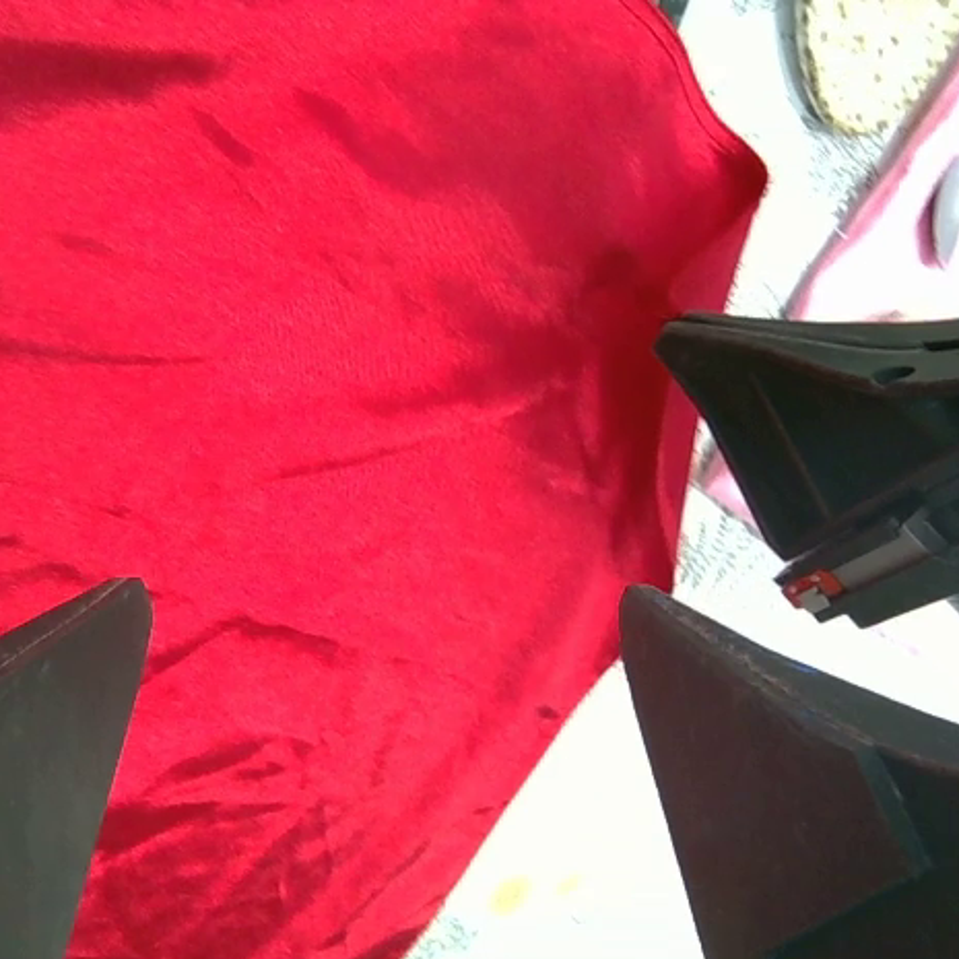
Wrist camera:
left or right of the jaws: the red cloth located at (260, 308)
Left
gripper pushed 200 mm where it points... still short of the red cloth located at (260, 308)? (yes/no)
No
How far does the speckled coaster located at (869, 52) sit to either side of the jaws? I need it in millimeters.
Right by 191 mm
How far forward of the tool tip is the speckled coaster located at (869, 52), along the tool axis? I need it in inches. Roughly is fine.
Roughly 10 in
